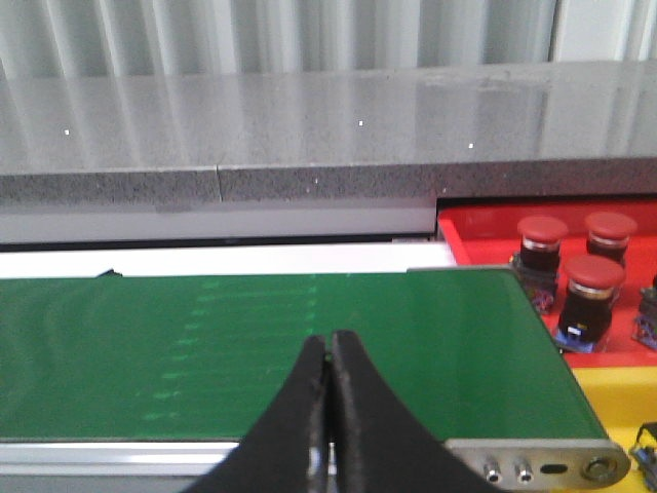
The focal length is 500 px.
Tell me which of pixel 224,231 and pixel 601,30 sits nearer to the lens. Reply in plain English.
I'd say pixel 224,231.
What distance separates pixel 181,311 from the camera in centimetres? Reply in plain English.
I'd say 32.9 centimeters.
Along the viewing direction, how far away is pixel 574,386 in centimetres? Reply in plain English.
Close to 25.8 centimeters.
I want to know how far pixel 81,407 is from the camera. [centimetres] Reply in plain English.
Roughly 25.8 centimeters.
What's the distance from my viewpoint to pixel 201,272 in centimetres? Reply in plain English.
51.0 centimeters.
